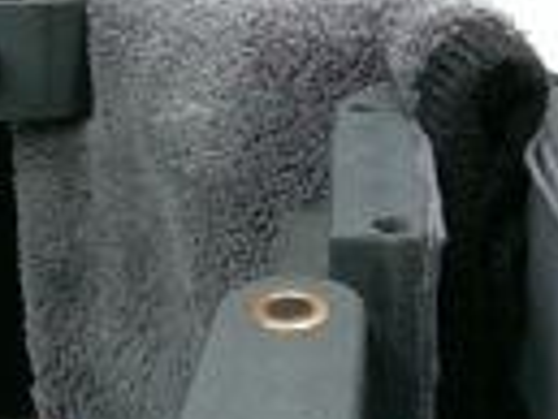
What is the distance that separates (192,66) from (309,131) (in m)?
0.03

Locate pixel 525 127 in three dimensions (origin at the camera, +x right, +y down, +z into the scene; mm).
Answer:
(26, -9, 96)

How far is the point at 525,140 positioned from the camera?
9.6 centimetres

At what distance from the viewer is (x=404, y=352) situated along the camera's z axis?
7.9cm

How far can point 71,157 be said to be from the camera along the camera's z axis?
20.1 cm

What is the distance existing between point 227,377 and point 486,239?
1.51 inches

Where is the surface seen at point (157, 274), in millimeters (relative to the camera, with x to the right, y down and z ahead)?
(-22, 12, 181)

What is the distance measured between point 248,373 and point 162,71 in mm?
117

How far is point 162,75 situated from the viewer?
17.5cm

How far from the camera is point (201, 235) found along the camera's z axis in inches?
6.67

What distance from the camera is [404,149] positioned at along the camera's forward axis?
93mm

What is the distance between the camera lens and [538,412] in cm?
8.9

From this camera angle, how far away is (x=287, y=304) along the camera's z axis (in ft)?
0.24

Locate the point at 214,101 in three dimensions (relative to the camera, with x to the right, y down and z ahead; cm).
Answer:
(-1.1, -1.9, 16.3)

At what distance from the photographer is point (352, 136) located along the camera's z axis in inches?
3.84
